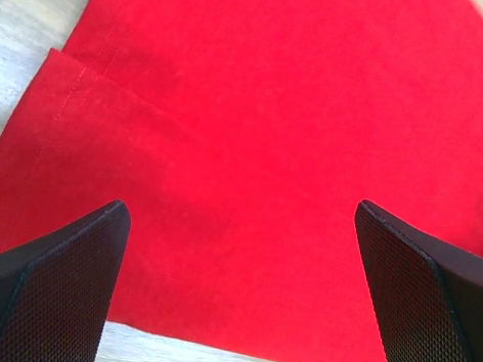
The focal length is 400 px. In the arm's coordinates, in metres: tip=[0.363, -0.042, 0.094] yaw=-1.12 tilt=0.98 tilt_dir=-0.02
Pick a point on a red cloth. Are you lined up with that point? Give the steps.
Red cloth: at (266, 70)
Where the gripper would land, going straight down: (163, 189)
Error right in the picture ≈ 0.067 m
Error up in the picture ≈ 0.069 m
Picture right, in the arm's axes = (cos(yaw), sin(yaw)) = (cos(-1.12), sin(-1.12)) = (0.436, -0.900)
Picture up, in the arm's axes = (-sin(yaw), cos(yaw)) = (0.900, 0.436)
Move = error right × picture right + error up × picture up = 0.067 × (0.436, -0.900) + 0.069 × (0.900, 0.436) = (0.091, -0.030) m
New position = tip + move = (0.363, -0.042) + (0.091, -0.030) = (0.454, -0.072) m
Length of the move = √(0.091² + (-0.030)²) = 0.096 m
Lined up (within 0.02 m)? 0.096 ≥ 0.02, so no
